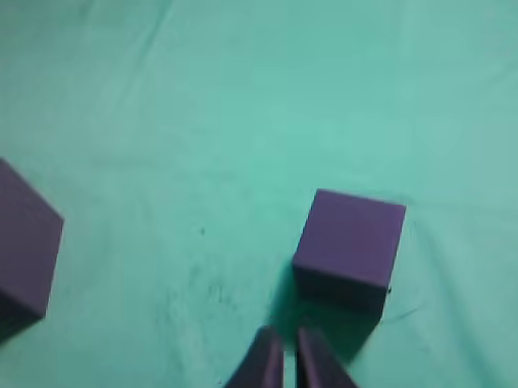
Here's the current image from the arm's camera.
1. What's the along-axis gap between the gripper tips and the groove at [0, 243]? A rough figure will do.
The groove at [0, 243] is 16 cm ahead.
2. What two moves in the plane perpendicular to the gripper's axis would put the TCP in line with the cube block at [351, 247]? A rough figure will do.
Move 4 cm to the right and 6 cm down.
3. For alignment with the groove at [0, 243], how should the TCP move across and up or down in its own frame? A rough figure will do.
To line the gripper up with the groove at [0, 243] in its own frame, it should move 16 cm to the left and 6 cm down.
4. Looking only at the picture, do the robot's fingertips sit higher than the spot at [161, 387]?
Yes.
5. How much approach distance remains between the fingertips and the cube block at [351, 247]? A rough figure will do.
15 cm along the approach axis.
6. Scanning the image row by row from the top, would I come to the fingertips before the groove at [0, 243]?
No.
